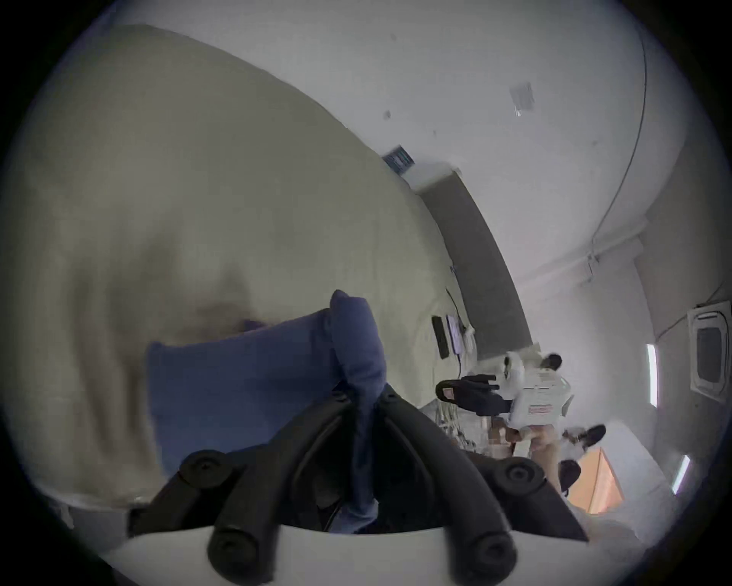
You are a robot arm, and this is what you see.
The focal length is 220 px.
(1) Depth to the spot at <459, 357>, please. [cm] Round it. Reply in plain English.
Solution: It's roughly 79 centimetres from the lens.
(2) distance from camera to the spot at <331, 144> (cm)? Round it. Reply in plain English.
Solution: That's 59 centimetres.
(3) Along the viewing direction, how far away is the spot at <489, 299> (cm)? Round it. Reply in plain English.
Solution: Around 96 centimetres.
